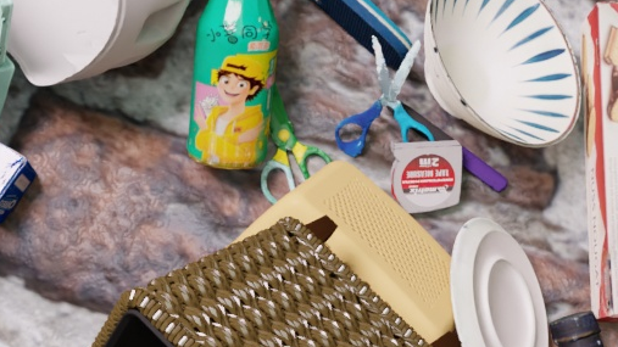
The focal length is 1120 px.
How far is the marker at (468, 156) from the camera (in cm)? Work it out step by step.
Opposite edges: (404, 110), (507, 186)
Actual span across the line of sight ≈ 11.4 cm
Span in pixels = sqrt((507 - 404)^2 + (186 - 110)^2) = 128 px
Distance = focal length * actual span / span in pixels = 1120 * 11.4 / 128 = 99.8 cm
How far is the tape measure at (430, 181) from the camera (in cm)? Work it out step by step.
Opposite edges: (425, 140), (425, 212)
Actual span across the line of sight ≈ 6.3 cm
Span in pixels = 212 - 140 = 72 px
Distance = focal length * actual span / span in pixels = 1120 * 6.3 / 72 = 98.0 cm
